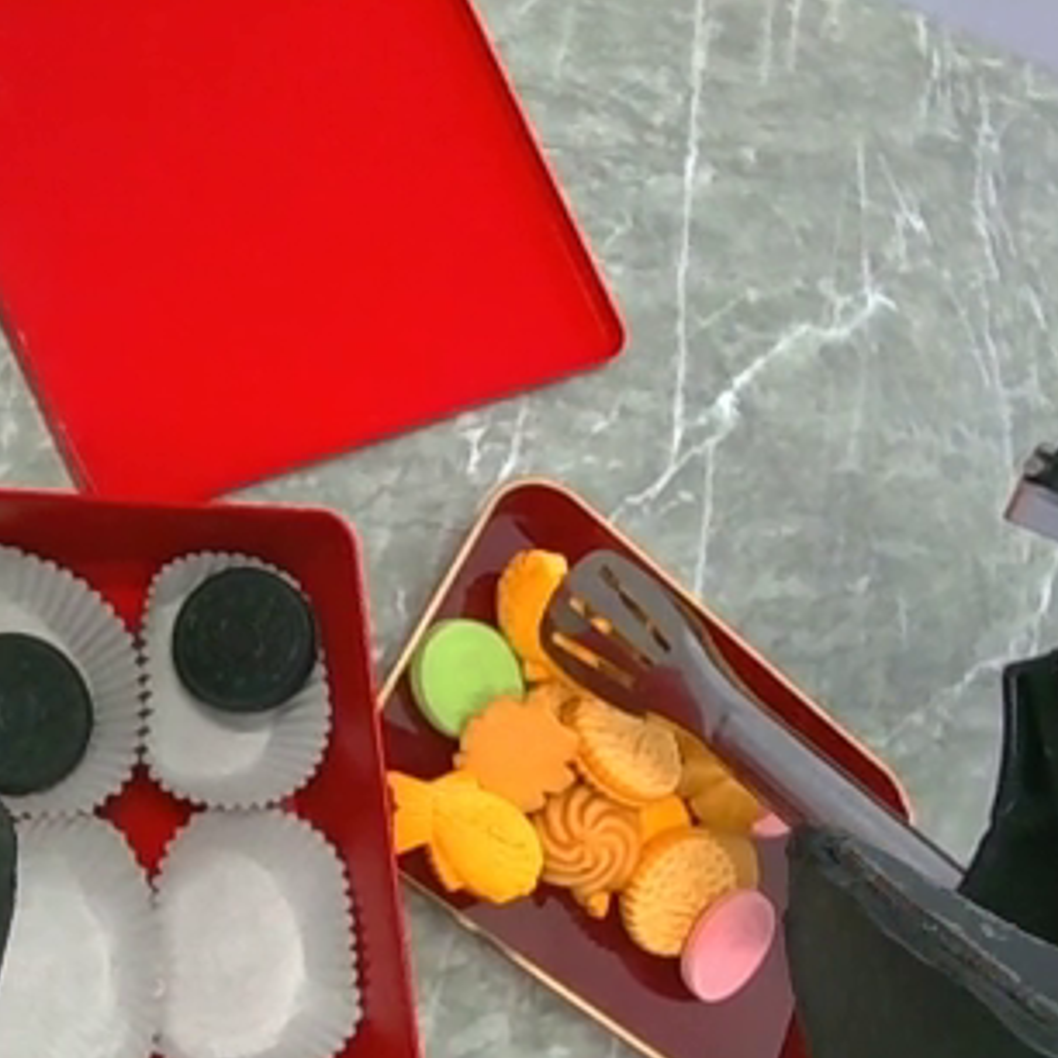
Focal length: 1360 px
With fingers that open to 21 mm, is the round orange cookie located at 586,831 too wide for the gripper to close around it? Answer in JSON.

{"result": true}

Could you work out how the pink cookie located at 724,949 must move to reach the round orange cookie located at 586,831, in terms of the camera's left/right, up/down and forward/back? Measure in millimetres. No need to be exact. Use signs: + is right and down and forward. Answer in JSON.

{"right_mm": -54, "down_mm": -46, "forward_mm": -27}

